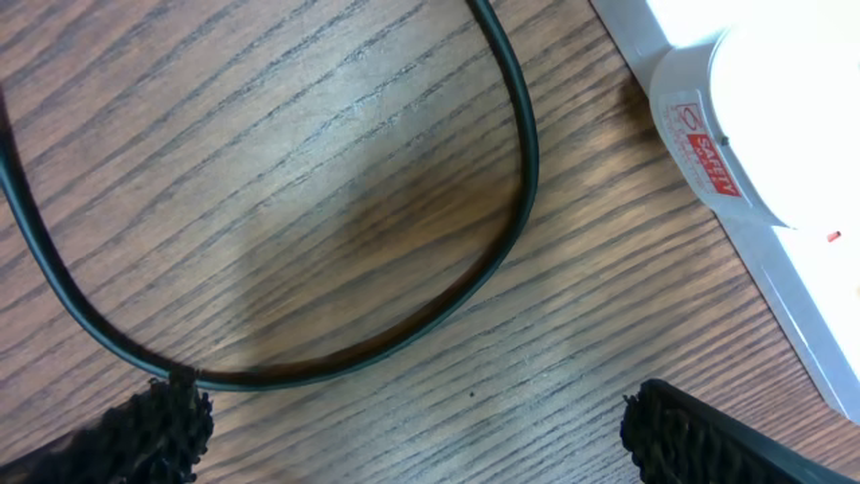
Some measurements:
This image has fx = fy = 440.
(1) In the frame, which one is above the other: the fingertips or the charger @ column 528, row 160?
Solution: The charger @ column 528, row 160
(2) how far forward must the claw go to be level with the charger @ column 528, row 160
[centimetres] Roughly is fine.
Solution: 6 centimetres
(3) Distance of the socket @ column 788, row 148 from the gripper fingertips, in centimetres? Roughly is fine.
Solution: 9 centimetres
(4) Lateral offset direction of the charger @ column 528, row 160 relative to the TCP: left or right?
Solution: Right
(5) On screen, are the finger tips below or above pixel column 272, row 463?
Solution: Above
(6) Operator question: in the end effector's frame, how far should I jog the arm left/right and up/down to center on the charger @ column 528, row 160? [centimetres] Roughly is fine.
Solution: Right by 3 centimetres, up by 4 centimetres
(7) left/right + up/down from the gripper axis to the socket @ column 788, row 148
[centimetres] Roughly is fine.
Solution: Right by 7 centimetres, up by 5 centimetres
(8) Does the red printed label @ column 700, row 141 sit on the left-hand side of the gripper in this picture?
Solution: No
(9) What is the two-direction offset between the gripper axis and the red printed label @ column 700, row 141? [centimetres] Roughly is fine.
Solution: Right by 6 centimetres, up by 5 centimetres
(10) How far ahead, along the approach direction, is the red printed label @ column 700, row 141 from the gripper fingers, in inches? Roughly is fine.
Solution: 1 inch
